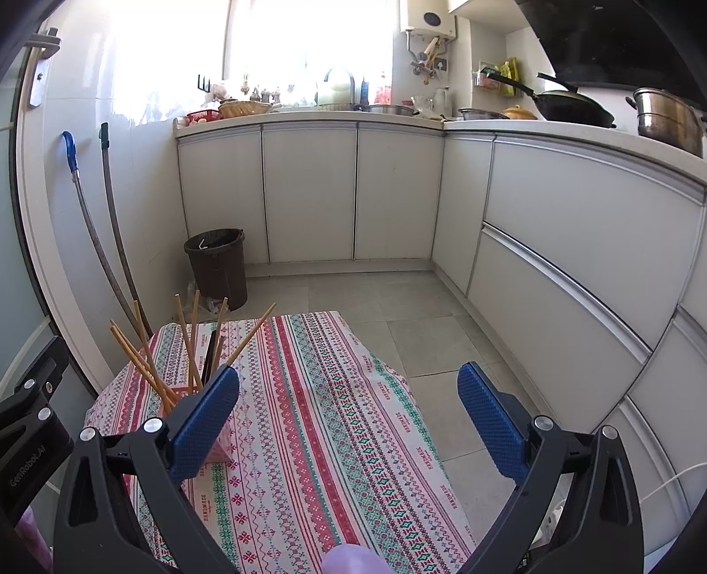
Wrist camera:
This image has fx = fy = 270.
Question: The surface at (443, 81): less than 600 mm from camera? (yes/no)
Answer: No.

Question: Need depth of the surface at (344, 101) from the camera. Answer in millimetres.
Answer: Looks like 1240 mm.

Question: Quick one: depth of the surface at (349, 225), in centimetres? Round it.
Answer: About 120 cm.

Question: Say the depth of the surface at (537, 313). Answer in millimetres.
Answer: Approximately 626 mm.

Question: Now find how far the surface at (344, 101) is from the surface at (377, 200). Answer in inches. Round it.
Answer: Roughly 26 in.

